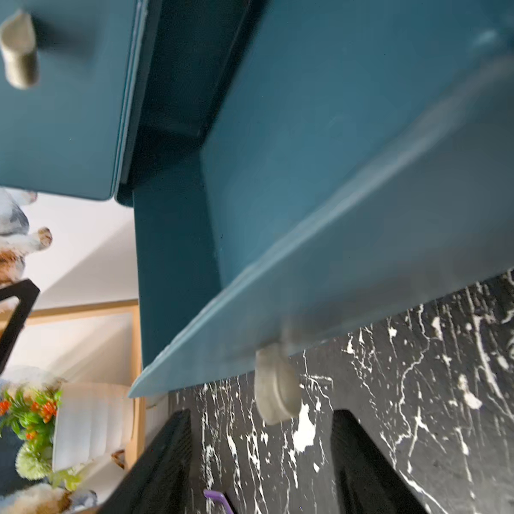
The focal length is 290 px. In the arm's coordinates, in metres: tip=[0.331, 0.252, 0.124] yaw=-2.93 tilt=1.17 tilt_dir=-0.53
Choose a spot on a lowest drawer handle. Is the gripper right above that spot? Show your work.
Lowest drawer handle: pixel (15, 33)
Where the gripper would land: (447, 390)
Offset right in the picture ≈ -0.019 m
Offset up in the picture ≈ 0.117 m
Picture right, in the arm's axes = (cos(yaw), sin(yaw)) = (cos(-2.93), sin(-2.93)) = (-0.978, -0.210)
Picture up, in the arm's axes = (-sin(yaw), cos(yaw)) = (0.210, -0.978)
Move = offset right × picture right + offset up × picture up = -0.019 × (-0.978, -0.210) + 0.117 × (0.210, -0.978) = (0.043, -0.110) m
New position = tip + move = (0.331, 0.252) + (0.043, -0.110) = (0.374, 0.142) m
Length of the move = √(0.043² + (-0.110)²) = 0.118 m
Lined up (within 0.02 m)? 0.118 ≥ 0.02, so no
